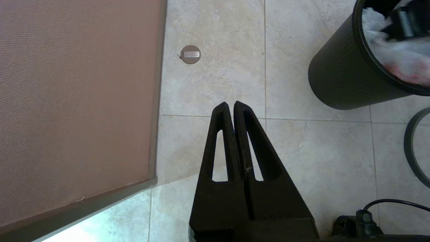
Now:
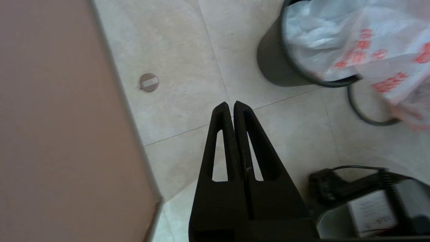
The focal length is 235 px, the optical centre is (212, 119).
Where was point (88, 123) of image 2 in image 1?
[117, 25]
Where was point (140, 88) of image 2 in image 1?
[179, 56]
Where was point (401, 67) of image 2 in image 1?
out of view
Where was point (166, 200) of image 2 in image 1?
[159, 183]
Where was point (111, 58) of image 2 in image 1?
[163, 19]
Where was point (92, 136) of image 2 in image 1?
[114, 39]
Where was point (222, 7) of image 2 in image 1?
[288, 11]
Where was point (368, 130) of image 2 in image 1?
[423, 192]
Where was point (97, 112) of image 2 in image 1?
[130, 31]
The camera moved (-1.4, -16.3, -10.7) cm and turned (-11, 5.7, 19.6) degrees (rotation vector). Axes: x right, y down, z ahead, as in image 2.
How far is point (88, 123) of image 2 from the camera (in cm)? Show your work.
Match in image 1: (117, 25)
Lens distortion: small
Without the rotation = (117, 25) rotated by (11, -5.7, -19.6) degrees = (40, 11)
Parallax in y = 11 - 123 = -112 px
Pixels from centre = 11 - 119 = -108 px
Depth = (focal length * move down - pixels from centre * move ahead) / parallax = (235 * (-16.3) - (-108) * (-10.7)) / (-112) = (-3830.5 - 1155.6) / (-112) = -4986.1 / (-112) = 44.5 cm
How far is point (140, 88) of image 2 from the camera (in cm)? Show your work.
Match in image 1: (179, 56)
Lens distortion: small
Without the rotation = (179, 56) rotated by (11, -5.7, -19.6) degrees = (123, 24)
Parallax in y = 24 - 88 = -64 px
Pixels from centre = 24 - 119 = -95 px
Depth = (focal length * move down - pixels from centre * move ahead) / parallax = (235 * (-16.3) - (-95) * (-10.7)) / (-64) = (-3830.5 - 1016.5) / (-64) = -4847 / (-64) = 75.7 cm
